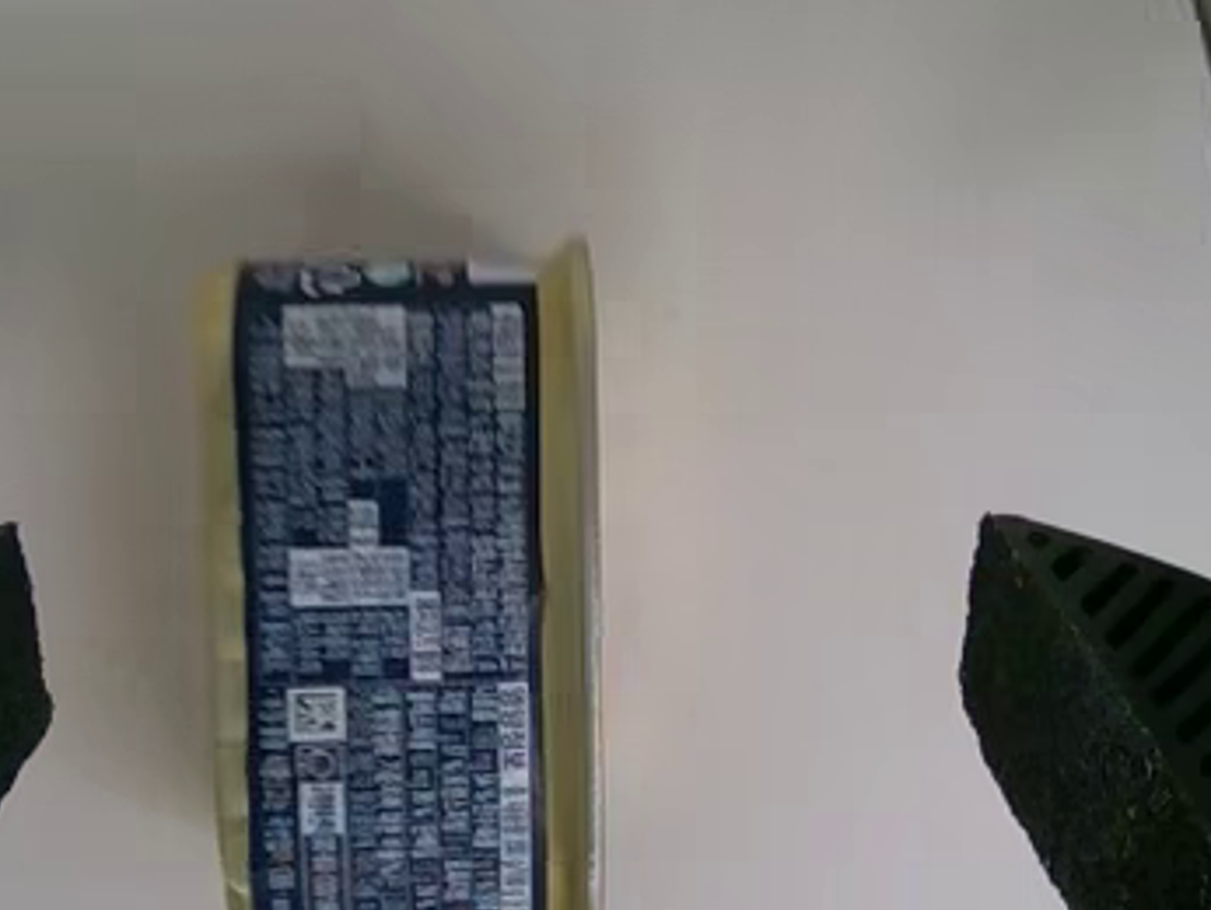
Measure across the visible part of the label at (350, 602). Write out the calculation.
Actual size ≈ 3.6 cm
Edge pixels: (246, 604), (537, 599)
Apparent size = √((537 - 246)² + (604 - 599)²) = 291 px
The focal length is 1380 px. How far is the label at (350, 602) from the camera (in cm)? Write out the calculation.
Distance from the camera = focal length × actual size / apparent size = 1380 × 3.6 / 291 = 17.1 cm
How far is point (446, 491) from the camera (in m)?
0.171
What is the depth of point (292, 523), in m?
0.170
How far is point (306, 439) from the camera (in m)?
0.169
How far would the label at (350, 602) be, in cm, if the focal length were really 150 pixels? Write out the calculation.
Distance from the camera = focal length × actual size / apparent size = 150 × 3.6 / 291 = 1.9 cm
